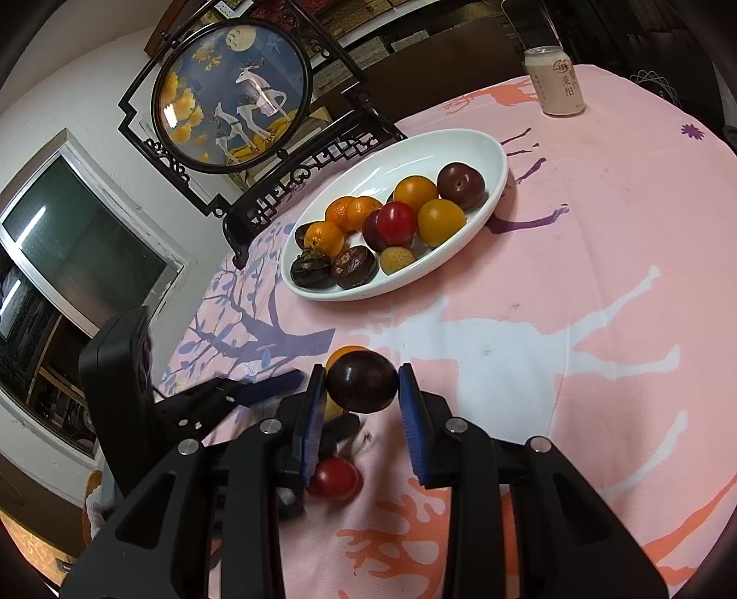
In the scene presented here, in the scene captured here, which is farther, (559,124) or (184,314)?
(184,314)

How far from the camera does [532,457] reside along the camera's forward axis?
0.203ft

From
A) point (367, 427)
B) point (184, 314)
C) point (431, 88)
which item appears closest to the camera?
point (367, 427)

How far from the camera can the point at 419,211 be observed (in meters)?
0.20

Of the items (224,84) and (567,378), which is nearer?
(567,378)

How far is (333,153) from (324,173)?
80 mm

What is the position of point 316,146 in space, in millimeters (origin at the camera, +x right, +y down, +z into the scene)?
(-85, -273, 444)

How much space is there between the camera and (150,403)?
4.14 inches

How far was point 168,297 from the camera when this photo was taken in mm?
1121

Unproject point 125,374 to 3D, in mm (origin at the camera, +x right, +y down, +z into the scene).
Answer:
(-93, 29, 79)

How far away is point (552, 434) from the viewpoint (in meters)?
0.10

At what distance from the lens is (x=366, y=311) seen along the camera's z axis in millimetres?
228

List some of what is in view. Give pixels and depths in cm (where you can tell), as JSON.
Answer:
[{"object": "drink can", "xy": [555, 81]}, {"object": "black stand", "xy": [231, 92], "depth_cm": 34.9}, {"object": "red plum", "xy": [334, 478], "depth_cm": 12.7}, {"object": "white oval plate", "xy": [495, 184]}, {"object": "dark purple plum", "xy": [363, 387], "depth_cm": 11.1}, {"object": "pink patterned cloth", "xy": [599, 323], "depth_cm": 11.2}]

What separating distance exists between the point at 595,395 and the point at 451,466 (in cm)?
9.0

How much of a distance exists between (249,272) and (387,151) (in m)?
0.29

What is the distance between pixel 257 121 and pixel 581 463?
0.57m

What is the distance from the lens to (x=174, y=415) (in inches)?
5.58

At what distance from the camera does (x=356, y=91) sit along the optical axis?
1.252ft
